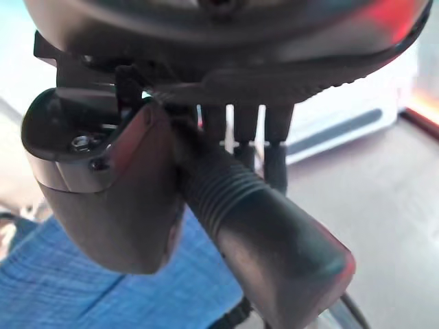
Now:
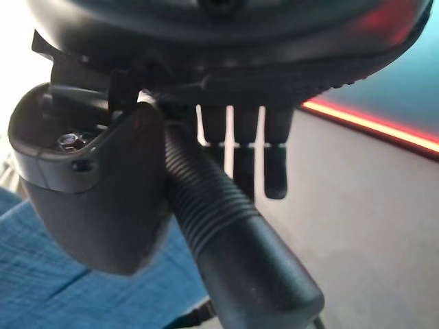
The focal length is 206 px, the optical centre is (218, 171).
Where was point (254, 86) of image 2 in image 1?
on the gripper
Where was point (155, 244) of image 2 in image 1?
on the gripper
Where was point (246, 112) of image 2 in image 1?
on the gripper
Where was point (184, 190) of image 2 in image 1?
moved
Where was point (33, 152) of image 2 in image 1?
moved
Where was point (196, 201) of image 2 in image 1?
moved
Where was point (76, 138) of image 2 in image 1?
moved
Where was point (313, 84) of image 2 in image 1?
on the gripper
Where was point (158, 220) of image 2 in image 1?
on the gripper
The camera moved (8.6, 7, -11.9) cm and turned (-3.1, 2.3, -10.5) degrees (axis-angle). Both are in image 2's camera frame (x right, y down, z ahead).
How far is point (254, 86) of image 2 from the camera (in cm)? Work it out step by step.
Same point in image 1: it moves with the camera, so can't triangulate
Estimated depth ≈ 6.2 cm
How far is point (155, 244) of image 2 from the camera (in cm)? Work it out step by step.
Same point in image 1: it moves with the camera, so can't triangulate
Estimated depth ≈ 8.2 cm
